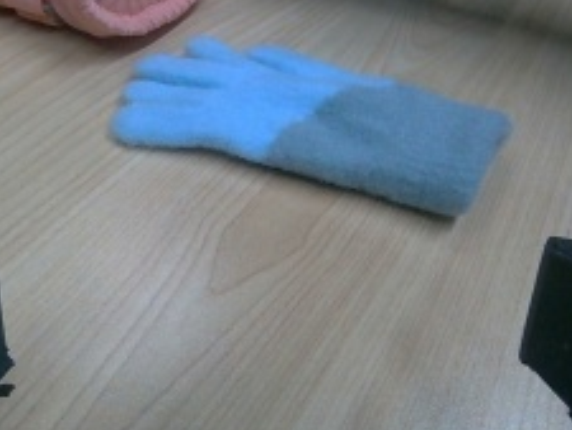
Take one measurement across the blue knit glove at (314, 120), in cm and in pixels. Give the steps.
Actual size ≈ 13.2 cm
Endpoints: (133, 80), (492, 161)
Apparent size = √((492 - 133)² + (161 - 80)²) = 368 px
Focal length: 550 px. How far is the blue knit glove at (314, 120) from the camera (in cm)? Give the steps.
Depth = focal length × actual size / apparent size = 550 × 13.2 / 368 = 19.7 cm
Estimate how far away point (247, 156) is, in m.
0.186
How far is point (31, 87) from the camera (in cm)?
22.1
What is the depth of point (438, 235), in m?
0.172
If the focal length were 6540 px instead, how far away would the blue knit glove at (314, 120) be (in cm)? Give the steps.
Depth = focal length × actual size / apparent size = 6540 × 13.2 / 368 = 234.6 cm
